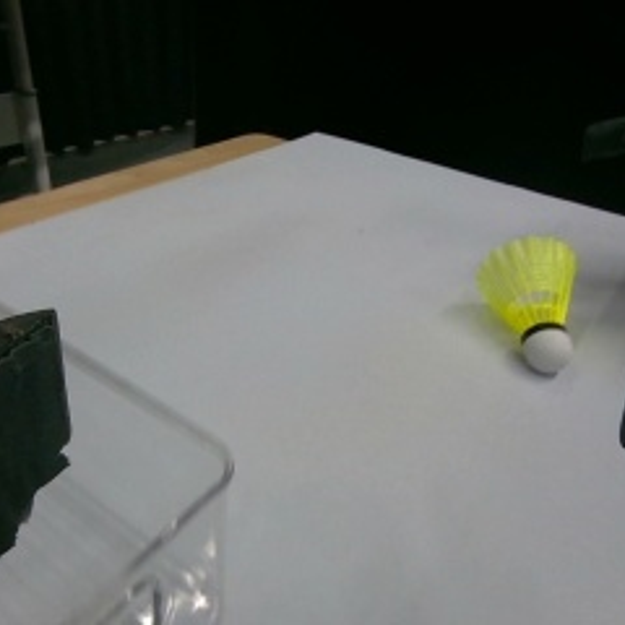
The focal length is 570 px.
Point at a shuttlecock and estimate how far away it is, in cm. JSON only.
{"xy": [527, 269], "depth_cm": 35.1}
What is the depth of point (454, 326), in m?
0.377
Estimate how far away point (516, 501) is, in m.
0.258
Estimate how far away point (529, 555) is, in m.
0.234
